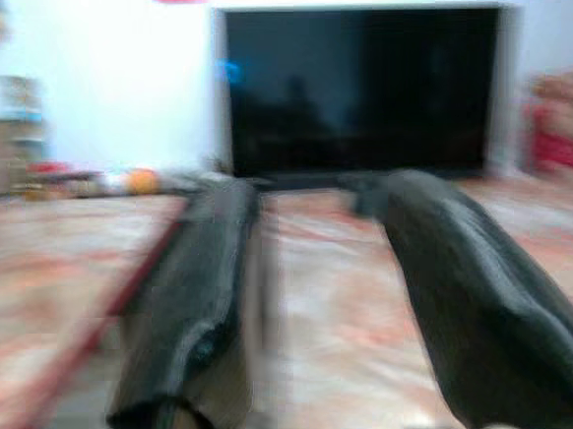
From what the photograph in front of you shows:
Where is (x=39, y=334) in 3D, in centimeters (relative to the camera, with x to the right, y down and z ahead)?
(-24.5, 11.9, 39.0)

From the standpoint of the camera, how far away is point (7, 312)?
17.00 inches

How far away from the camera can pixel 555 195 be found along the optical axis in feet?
2.77

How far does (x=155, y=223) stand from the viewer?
2.490ft

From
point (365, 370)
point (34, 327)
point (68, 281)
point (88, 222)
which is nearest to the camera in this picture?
point (365, 370)

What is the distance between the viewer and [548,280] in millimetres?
65

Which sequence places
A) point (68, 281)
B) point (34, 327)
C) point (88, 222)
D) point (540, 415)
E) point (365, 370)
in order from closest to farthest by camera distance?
point (540, 415) → point (365, 370) → point (34, 327) → point (68, 281) → point (88, 222)

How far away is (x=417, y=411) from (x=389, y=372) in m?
0.04

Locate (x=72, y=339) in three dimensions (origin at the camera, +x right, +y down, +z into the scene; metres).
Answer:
(-0.208, 0.122, 0.383)

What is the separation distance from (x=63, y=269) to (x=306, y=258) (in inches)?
13.19

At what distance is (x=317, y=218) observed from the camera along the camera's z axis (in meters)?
0.74

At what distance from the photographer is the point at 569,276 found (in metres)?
0.47

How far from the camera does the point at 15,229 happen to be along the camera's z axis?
756 mm

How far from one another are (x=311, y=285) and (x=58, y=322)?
278mm

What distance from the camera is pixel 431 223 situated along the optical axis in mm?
73

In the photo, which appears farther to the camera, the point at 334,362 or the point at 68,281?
the point at 68,281

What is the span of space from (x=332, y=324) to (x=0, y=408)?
0.921ft

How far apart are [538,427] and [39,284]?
56.0cm

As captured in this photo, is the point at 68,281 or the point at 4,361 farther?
the point at 68,281

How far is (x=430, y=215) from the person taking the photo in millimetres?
75

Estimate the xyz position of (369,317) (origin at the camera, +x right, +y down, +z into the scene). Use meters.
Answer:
(0.084, 0.104, 0.404)

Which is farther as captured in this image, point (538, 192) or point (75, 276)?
point (538, 192)

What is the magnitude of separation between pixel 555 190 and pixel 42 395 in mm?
988
